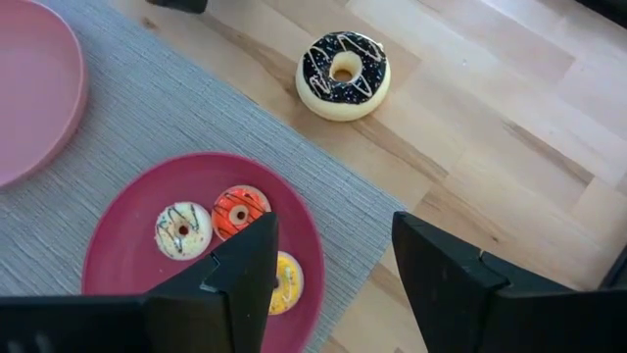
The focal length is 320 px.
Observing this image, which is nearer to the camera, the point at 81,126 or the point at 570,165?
the point at 570,165

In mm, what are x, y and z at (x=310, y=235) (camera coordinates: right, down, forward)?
(-2, 47, 258)

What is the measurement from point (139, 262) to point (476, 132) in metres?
0.323

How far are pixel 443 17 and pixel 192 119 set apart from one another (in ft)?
0.874

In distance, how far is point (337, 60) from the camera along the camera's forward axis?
0.282m

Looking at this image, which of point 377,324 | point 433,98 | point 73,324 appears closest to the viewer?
point 73,324

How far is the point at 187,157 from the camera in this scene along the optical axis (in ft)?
0.892

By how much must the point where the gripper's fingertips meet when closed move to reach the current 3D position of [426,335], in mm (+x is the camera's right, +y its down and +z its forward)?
(20, 24, -24)

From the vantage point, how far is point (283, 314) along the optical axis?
261mm

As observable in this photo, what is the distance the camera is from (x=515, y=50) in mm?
302

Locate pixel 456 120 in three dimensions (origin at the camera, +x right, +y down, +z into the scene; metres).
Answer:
(0.132, -0.053, 0.293)

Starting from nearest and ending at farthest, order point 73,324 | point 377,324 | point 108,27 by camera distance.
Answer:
point 73,324 < point 377,324 < point 108,27

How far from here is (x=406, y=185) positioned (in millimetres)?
284

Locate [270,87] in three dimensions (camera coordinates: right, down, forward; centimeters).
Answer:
(-4.1, -8.7, 31.0)

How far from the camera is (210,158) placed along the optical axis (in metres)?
0.274

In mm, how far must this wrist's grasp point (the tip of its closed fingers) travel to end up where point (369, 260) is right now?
177

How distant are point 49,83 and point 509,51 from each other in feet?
1.495

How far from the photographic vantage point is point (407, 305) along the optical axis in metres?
0.266

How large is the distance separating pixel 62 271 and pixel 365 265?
274 millimetres

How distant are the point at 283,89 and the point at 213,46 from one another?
8.9cm

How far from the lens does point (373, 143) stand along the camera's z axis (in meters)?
0.293

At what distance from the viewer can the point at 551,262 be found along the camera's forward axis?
0.266 metres

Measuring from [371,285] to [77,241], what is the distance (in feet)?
0.886

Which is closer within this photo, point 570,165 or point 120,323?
point 120,323

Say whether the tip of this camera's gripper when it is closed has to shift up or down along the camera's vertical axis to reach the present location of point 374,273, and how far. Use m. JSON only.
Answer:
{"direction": "down", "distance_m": 0.063}

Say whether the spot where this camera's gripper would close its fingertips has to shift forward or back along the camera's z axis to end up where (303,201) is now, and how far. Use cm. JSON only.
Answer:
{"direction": "forward", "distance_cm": 15.1}

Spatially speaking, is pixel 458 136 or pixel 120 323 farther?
pixel 458 136
